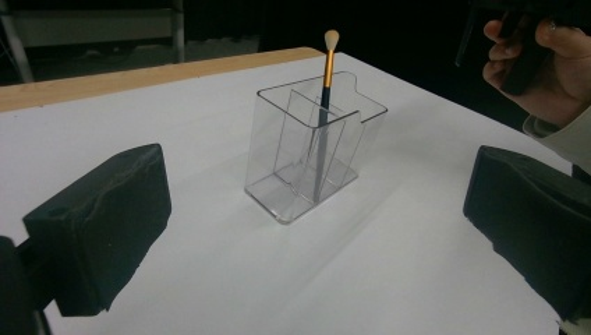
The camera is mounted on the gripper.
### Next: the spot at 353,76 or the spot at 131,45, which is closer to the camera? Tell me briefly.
Should be the spot at 353,76.

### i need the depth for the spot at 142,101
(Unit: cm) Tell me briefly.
Close to 38.4 cm.

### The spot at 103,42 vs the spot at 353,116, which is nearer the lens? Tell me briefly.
Closer: the spot at 353,116

